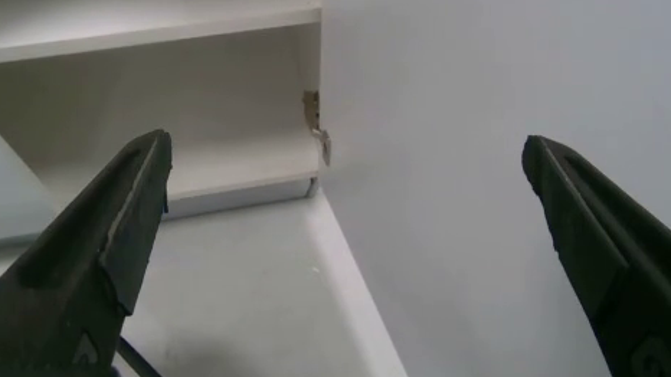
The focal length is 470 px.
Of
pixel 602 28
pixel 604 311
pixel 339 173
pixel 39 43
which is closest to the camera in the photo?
pixel 604 311

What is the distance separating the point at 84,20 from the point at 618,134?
0.469 meters

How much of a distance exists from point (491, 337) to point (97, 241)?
29.8 cm

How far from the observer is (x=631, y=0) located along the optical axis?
15.4 cm

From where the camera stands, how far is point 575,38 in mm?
181

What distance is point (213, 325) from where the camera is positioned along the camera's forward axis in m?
0.668

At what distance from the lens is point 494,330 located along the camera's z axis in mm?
320

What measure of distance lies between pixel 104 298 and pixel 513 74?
19.9cm

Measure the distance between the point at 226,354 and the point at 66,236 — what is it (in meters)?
0.614

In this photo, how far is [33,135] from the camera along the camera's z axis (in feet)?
2.239

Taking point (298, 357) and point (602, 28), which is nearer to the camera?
point (602, 28)

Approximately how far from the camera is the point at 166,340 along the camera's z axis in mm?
657

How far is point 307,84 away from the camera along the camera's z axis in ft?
2.278

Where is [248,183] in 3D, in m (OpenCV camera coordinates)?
(-0.125, -0.008, 0.667)

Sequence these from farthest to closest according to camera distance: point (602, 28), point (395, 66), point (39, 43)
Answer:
point (39, 43), point (395, 66), point (602, 28)

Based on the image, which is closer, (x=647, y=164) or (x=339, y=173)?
(x=647, y=164)

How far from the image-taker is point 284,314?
0.678 m

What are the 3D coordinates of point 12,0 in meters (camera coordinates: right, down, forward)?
(-0.333, -0.193, 0.456)

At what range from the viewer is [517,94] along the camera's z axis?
0.735ft

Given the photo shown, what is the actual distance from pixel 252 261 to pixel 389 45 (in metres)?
0.467

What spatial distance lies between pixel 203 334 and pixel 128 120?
0.339 meters

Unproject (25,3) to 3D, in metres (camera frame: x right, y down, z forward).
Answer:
(-0.319, -0.190, 0.456)
